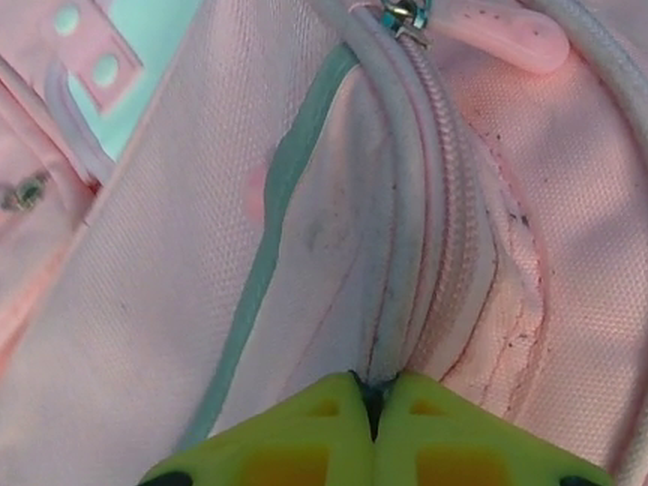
Question: How much distance separates the camera from the spot at [557, 270]? In cm, please.
Answer: 10.5cm

Question: How much distance separates the camera from the spot at [491, 233]? In cm, please.
Answer: 9.6cm

Question: How much distance separates the camera from the spot at [212, 479]? In cm, please.
Answer: 6.5cm

Question: How much distance separates the camera from the spot at [419, 78]? In cm, please.
Answer: 9.6cm

Question: How much distance separates the camera from the spot at [534, 216]? In cm, please.
Answer: 10.9cm

Question: How much distance separates the camera from the spot at [614, 254]? In cm, please.
Answer: 10.3cm

Question: For this image, determine the depth of the spot at [399, 405]. In cm, please.
Answer: 8.1cm

